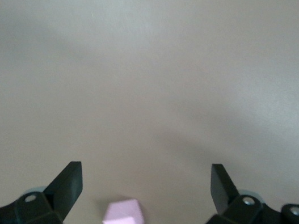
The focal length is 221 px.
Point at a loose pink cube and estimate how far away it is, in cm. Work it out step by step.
Location: (122, 213)
Edge pixels: (106, 212), (142, 212)
Size in the image = 142 - 106 = 36 px
Physical size ~ 8.0 cm
Depth = focal length * physical size / size in the image = 221 * 8.0 / 36 = 49.1 cm
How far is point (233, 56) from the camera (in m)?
0.450
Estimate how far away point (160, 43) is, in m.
0.452
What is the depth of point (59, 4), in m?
0.448
